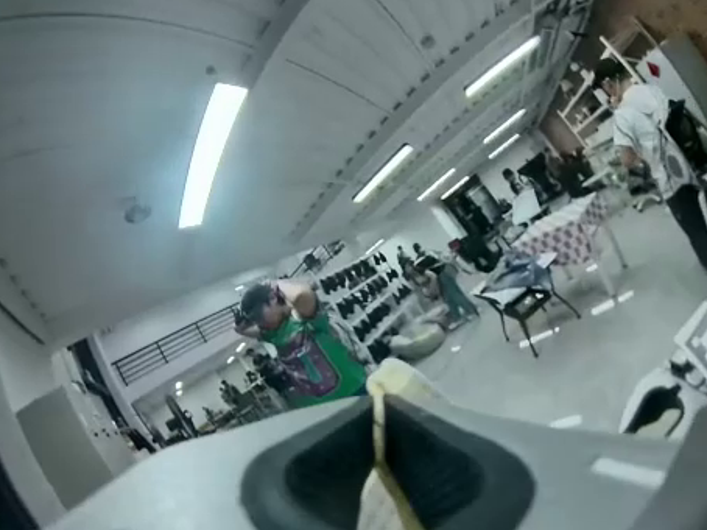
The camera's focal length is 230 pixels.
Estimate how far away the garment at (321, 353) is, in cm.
121.4
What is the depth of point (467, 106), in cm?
348.8
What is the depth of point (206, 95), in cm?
110.8
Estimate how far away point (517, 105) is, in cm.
421.3
